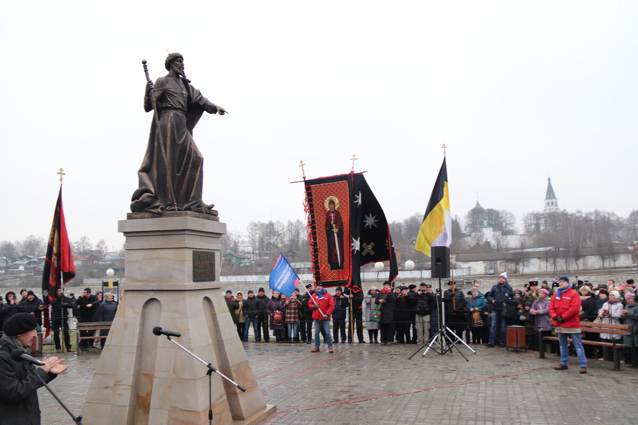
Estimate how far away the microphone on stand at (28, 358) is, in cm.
356.4
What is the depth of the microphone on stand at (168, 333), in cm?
520.7
